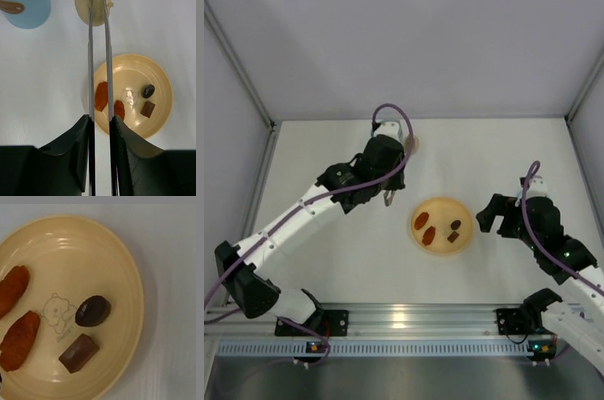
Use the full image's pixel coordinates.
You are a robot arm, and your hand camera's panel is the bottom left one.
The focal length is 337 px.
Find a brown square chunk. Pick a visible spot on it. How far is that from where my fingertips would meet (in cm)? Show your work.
Where the fingertips would meet: at (96, 371), depth ≈ 14.9 cm
Brown square chunk: at (79, 353), depth ≈ 31.5 cm
Forward = object depth - fingertip depth = 31.5 - 14.9 = 16.6 cm
Right of the fingertips ≈ -2.1 cm
Down from the fingertips ≈ 0.6 cm
Straight-line distance = √(forward² + right² + down²) = √(16.6² + (-2.1)² + 0.6²) = 16.7 cm
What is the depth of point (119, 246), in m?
0.307
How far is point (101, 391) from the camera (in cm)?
29.5
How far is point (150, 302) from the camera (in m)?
0.317
